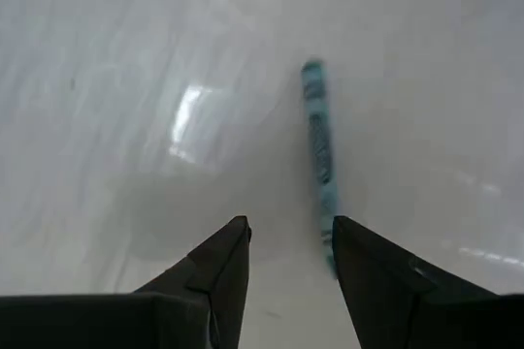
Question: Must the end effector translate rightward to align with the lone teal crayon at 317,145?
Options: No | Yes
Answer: Yes

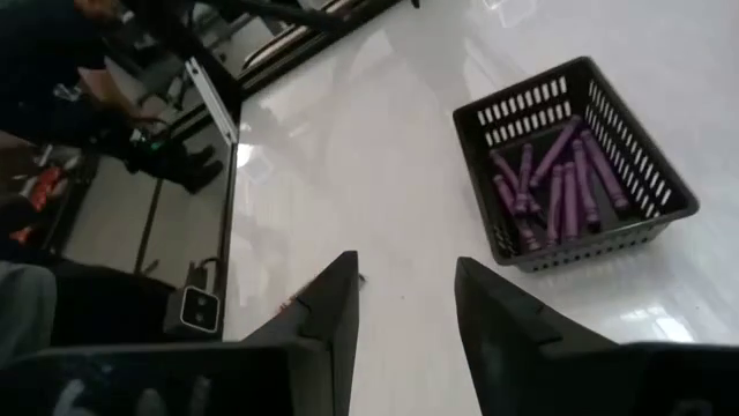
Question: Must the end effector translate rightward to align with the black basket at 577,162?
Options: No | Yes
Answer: Yes

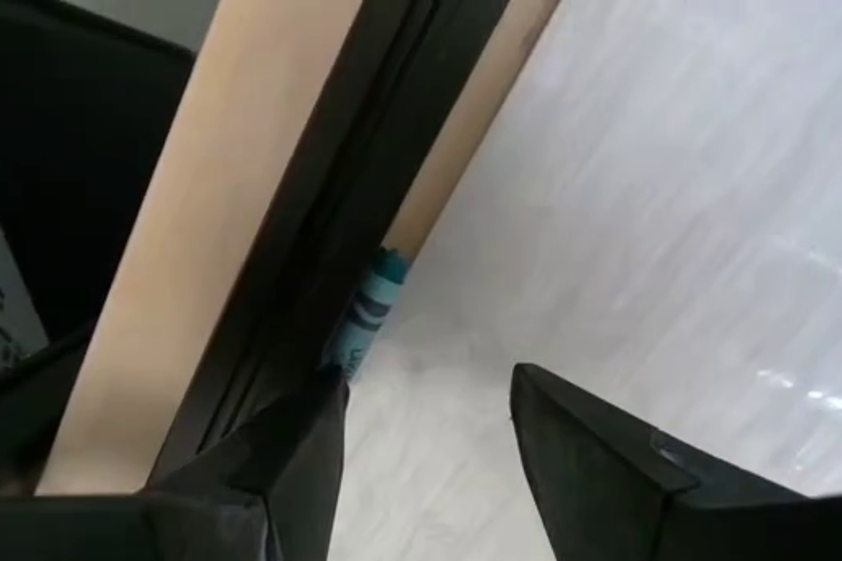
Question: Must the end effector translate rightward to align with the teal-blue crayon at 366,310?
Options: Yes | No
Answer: No

